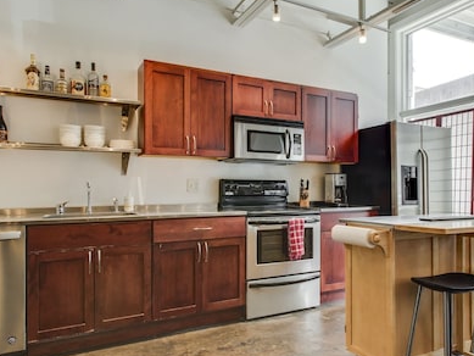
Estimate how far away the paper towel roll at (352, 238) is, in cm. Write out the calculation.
Opposite edges: (330, 232), (380, 240)
Actual size ≈ 28.8 cm
Apparent size = √((380 − 330)² + (240 − 232)²) = 51 px
Focal length ≈ 370 px
Distance from the camera = focal length × actual size / apparent size = 370 × 28.8 / 51 = 208.9 cm
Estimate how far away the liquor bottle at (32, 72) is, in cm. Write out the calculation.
Opposite edges: (32, 54), (32, 89)
Actual size ≈ 28.0 cm
Apparent size = 89 − 54 = 35 px
Distance from the camera = focal length × actual size / apparent size = 370 × 28.0 / 35 = 296.0 cm
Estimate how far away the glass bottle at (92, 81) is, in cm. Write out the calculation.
Opposite edges: (93, 62), (92, 96)
Actual size ≈ 29.2 cm
Apparent size = √((93 − 92)² + (96 − 62)²) = 34 px
Distance from the camera = focal length × actual size / apparent size = 370 × 29.2 / 34 = 317.8 cm
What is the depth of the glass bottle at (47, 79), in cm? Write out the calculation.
Opposite edges: (48, 64), (46, 91)
Actual size ≈ 21.7 cm
Apparent size = √((48 − 46)² + (91 − 64)²) = 27 px
Distance from the camera = focal length × actual size / apparent size = 370 × 21.7 / 27 = 297.4 cm
